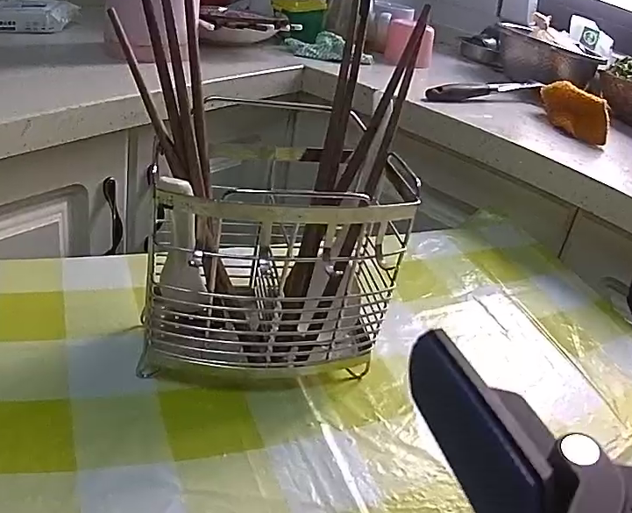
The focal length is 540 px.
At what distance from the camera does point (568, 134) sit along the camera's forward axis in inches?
27.47

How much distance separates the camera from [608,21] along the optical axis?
1076mm

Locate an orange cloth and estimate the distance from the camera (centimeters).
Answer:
(574, 110), 69.4 centimeters

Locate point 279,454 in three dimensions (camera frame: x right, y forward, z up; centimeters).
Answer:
(-1.8, 32.4, -12.4)

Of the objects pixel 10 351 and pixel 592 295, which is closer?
pixel 10 351

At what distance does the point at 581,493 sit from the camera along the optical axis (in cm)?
7.3

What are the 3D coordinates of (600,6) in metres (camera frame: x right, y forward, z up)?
(0.724, 1.079, 0.552)

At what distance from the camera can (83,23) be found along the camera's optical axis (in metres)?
0.831

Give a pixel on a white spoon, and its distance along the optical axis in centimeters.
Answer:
(179,260), 31.6 centimeters

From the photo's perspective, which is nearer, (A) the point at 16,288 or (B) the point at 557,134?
(A) the point at 16,288

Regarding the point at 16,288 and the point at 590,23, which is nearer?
the point at 16,288

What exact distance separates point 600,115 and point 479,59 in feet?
1.416

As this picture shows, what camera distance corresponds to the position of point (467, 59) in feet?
3.481

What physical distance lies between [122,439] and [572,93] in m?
0.717

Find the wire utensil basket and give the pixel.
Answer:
(275,283)

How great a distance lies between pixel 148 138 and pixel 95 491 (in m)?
0.461

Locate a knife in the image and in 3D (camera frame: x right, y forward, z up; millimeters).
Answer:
(477, 90), at (241, 731, 226)

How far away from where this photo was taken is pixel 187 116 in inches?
12.14

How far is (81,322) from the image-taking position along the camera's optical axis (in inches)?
14.86

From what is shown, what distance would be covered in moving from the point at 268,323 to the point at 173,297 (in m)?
0.061

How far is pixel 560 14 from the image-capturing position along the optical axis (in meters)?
1.137
